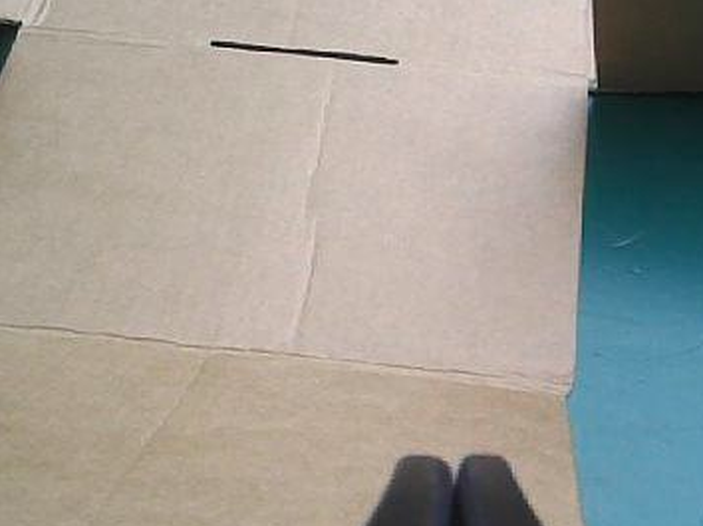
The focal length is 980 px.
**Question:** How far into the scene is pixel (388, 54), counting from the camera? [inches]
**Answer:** 12.1 in.

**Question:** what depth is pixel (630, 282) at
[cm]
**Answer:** 26.7 cm.

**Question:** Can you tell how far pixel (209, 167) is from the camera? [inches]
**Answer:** 11.4 in.

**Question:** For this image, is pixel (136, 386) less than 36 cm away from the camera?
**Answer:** Yes.

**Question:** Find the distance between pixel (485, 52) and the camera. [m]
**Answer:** 0.306 m.

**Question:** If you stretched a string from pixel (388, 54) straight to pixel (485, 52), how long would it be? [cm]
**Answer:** 3.1 cm.

